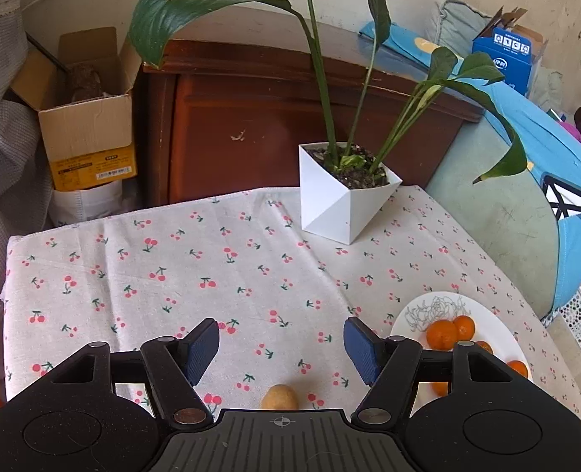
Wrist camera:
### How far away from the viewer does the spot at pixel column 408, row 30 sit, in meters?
Maybe 0.539 m.

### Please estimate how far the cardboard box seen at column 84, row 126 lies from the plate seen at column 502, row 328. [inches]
Around 22.0 in.

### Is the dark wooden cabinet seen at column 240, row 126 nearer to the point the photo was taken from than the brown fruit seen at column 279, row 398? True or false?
false

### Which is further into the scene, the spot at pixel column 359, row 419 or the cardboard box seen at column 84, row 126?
The cardboard box seen at column 84, row 126 is further away.

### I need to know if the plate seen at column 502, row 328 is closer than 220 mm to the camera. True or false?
false

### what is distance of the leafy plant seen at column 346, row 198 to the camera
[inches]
The depth is 11.3 in.

